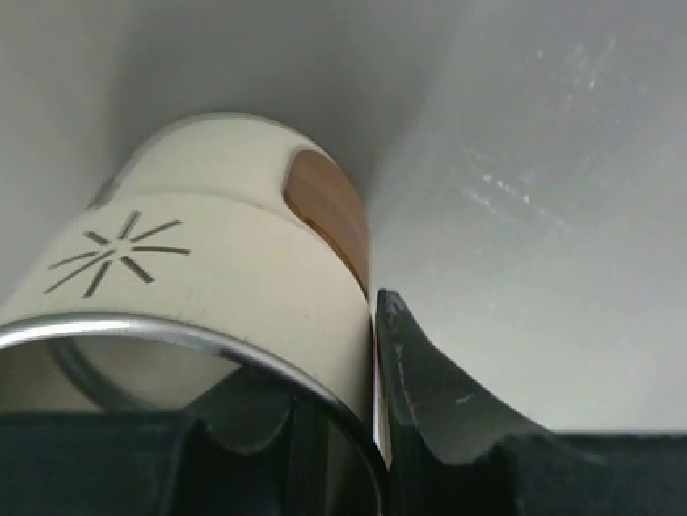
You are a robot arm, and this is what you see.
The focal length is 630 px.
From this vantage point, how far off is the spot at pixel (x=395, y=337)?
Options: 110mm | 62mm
110mm
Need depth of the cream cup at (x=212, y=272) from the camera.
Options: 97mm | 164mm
97mm
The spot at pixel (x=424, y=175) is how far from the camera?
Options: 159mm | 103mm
159mm
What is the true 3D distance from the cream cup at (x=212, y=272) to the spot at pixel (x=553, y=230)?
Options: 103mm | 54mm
103mm
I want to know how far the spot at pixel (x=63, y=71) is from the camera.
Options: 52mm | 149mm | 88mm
149mm
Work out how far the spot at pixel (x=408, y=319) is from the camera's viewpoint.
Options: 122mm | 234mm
122mm
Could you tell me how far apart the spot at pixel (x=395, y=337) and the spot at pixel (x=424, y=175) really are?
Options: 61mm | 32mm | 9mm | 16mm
61mm
